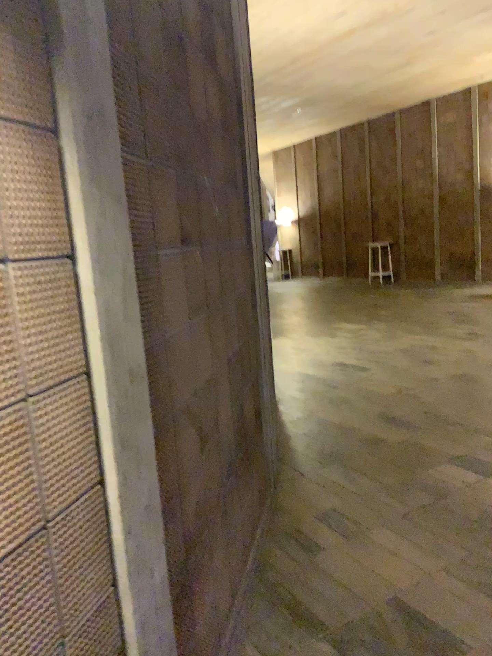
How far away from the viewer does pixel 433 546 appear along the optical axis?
8.73 ft

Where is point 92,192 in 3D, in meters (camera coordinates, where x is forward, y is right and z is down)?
(1.20, -0.34, -0.28)

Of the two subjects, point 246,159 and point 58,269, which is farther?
point 246,159

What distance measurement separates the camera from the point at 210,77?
7.83 ft

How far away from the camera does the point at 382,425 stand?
13.9ft

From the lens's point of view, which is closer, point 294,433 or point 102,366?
point 102,366

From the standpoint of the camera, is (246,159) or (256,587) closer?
(256,587)

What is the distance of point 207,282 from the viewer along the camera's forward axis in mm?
2215

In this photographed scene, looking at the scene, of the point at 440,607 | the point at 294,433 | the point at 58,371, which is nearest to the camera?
the point at 58,371

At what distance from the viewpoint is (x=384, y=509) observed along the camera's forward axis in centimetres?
301

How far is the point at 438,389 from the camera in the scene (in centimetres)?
490

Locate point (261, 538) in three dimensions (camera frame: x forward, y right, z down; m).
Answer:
(2.80, 0.08, 1.12)

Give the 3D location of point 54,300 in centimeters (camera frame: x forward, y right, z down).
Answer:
(109, -38, -4)

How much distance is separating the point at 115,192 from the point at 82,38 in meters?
0.33

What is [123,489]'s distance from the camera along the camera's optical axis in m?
1.27

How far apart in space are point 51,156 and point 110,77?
34 centimetres

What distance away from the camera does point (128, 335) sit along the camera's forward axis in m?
1.35

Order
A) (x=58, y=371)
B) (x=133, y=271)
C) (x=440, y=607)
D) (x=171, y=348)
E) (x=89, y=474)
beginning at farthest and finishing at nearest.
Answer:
(x=440, y=607) → (x=171, y=348) → (x=133, y=271) → (x=89, y=474) → (x=58, y=371)

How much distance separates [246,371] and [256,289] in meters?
0.54

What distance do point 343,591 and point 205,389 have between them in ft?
3.65

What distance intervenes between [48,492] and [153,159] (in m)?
0.98

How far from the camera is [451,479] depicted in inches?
130

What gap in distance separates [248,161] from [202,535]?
2.14 m
